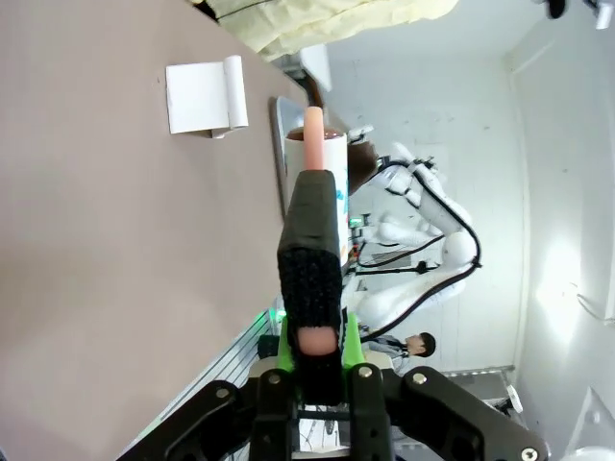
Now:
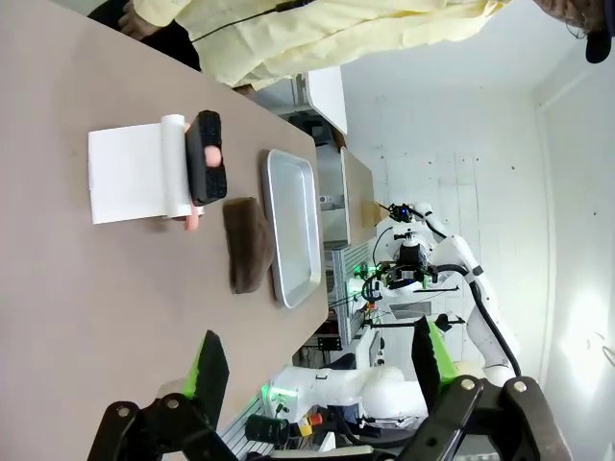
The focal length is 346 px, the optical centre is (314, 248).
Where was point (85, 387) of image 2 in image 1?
[162, 258]
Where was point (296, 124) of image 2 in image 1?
hidden
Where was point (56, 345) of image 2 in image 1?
[145, 219]
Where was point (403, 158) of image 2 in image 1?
[381, 120]
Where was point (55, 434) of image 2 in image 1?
[139, 294]
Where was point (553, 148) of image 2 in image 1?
[526, 110]
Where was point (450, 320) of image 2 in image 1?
[428, 266]
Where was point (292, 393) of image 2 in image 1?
hidden
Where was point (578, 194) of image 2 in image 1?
[549, 153]
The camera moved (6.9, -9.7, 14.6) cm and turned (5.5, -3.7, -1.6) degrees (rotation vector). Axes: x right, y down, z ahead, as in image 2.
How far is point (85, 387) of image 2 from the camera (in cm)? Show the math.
Match in image 1: (162, 258)
Lens distortion: too large to triangulate
Depth by eye ≈ 28.8 cm
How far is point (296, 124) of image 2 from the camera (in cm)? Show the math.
Match in image 1: hidden, so can't triangulate
Depth by eye ≈ 380.9 cm
